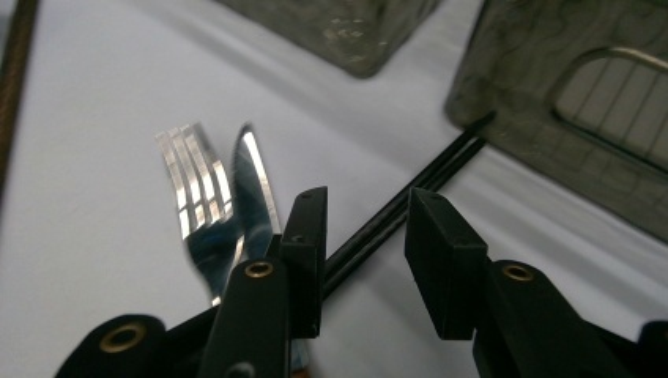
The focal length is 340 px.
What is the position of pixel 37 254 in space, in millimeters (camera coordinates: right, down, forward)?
(-125, 28, 143)

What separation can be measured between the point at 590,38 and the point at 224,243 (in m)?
0.137

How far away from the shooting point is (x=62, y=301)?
13.4cm

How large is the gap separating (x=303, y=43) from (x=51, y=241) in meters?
0.146

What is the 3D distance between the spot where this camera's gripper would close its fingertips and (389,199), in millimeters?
34

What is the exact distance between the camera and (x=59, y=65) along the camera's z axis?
0.619 feet

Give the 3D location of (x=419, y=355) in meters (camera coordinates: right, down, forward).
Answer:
(0.030, 0.058, 0.118)

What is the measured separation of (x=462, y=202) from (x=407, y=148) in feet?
0.108

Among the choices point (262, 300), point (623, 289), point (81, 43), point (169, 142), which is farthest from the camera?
point (81, 43)

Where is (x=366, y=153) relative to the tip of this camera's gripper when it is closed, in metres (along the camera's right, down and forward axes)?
(0.006, -0.022, 0.040)

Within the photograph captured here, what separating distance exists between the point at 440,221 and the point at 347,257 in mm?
63

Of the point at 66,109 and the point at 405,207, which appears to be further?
the point at 66,109

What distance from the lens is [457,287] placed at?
0.230ft

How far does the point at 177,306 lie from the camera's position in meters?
0.130

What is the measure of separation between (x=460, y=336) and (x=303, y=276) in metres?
0.036

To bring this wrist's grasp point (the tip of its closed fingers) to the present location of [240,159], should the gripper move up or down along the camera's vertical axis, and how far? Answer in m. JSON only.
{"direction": "up", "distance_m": 0.020}

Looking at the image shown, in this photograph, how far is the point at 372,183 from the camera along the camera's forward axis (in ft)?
0.478

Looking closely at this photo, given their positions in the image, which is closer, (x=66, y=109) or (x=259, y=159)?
(x=259, y=159)

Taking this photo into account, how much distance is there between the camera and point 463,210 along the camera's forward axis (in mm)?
138

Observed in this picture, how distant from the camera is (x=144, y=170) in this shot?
156 millimetres

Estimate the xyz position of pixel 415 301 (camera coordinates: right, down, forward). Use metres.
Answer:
(0.030, 0.041, 0.125)

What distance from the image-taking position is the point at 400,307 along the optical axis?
12.5cm

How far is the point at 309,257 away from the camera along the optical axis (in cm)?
7.0

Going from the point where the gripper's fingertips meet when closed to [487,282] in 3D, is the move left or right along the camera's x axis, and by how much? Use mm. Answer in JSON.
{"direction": "right", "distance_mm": 21}

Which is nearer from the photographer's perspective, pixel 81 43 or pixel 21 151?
pixel 21 151

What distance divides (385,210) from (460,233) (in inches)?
2.71

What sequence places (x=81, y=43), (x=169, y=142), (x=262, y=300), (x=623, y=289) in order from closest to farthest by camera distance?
1. (x=262, y=300)
2. (x=623, y=289)
3. (x=169, y=142)
4. (x=81, y=43)
